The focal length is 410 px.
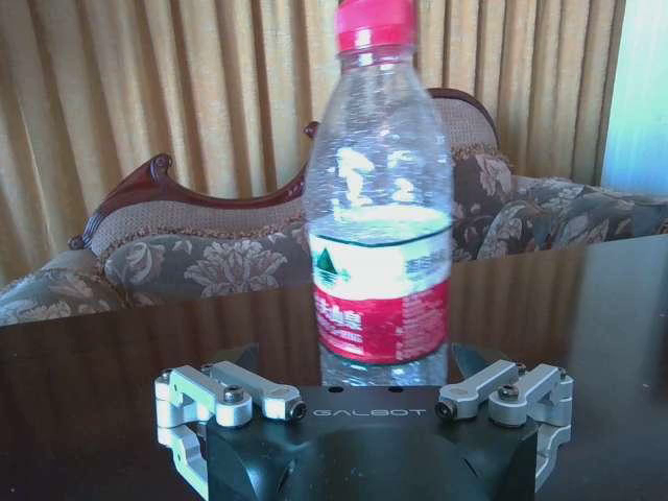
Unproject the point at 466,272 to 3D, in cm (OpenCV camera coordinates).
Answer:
(13.6, 1.8, 42.9)

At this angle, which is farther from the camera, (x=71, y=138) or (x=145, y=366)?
(x=71, y=138)

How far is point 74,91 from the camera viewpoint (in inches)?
68.95

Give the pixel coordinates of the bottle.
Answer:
(381, 208)

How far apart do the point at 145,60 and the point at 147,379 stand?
6.270 ft

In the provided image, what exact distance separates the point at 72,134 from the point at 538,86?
241.8 centimetres

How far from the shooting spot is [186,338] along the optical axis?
33.2 cm

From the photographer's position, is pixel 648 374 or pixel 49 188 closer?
pixel 648 374

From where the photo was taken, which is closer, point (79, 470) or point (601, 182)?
point (79, 470)

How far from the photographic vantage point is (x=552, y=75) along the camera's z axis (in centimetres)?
233.9

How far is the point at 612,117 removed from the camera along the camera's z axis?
2.015m

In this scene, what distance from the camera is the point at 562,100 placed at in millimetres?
2386

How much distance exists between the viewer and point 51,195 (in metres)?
1.849

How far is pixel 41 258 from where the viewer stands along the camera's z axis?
74.75 inches

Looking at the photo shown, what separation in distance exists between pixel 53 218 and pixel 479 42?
230.5 centimetres

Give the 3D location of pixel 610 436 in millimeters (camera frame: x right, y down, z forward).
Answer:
(143, 94, 212)

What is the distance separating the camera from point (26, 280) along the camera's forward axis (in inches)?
44.10

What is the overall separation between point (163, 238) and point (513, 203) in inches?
45.43
